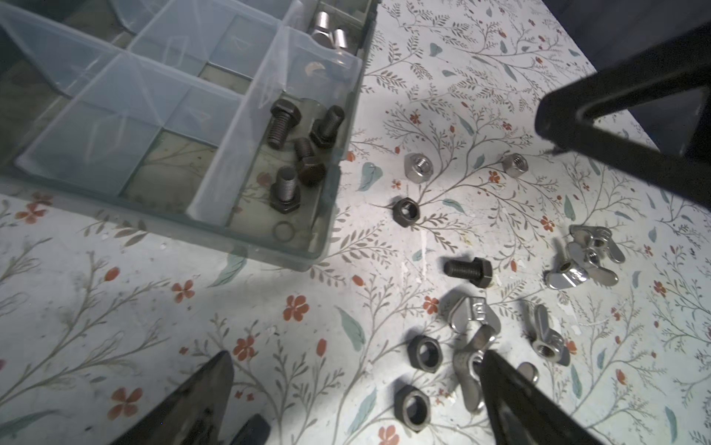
[request] Turn this picture through a half turn: is the translucent grey-green plastic organiser box @ x=134, y=96 then on the left or right of it? Return JSON.
[reply] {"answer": "right"}
[request] If the black nut @ x=430, y=363 is towed to the left on screen, is it being pulled toward the black hex-head screw @ x=285, y=112? Return JSON.
[reply] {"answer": "yes"}
[request] From the camera's view, which side of the black hex-head screw @ x=285, y=112 should you push, left or right, to slide it toward the black nut @ x=430, y=363? Return JSON.
[reply] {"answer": "left"}
[request] To centre the translucent grey-green plastic organiser box @ x=134, y=96 in the frame, would a right or left pan of the camera help? Return JSON.
[reply] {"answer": "left"}
